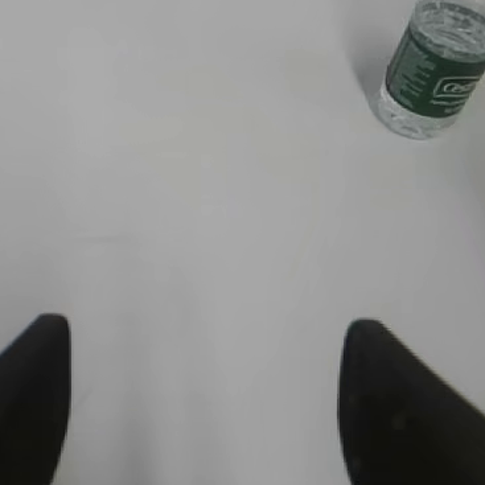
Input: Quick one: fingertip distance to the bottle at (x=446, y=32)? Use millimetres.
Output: 356
